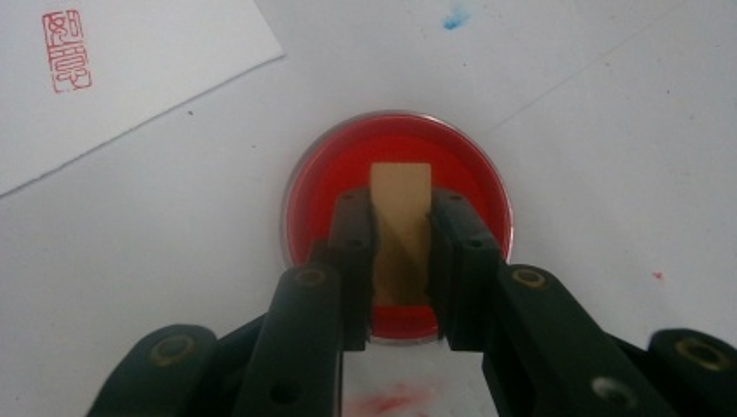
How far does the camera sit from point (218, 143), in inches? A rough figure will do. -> 5 in
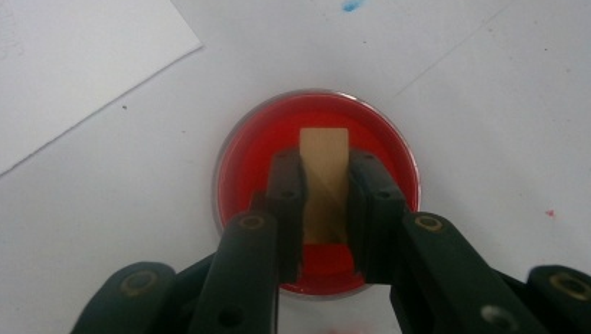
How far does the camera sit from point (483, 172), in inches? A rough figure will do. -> 5 in
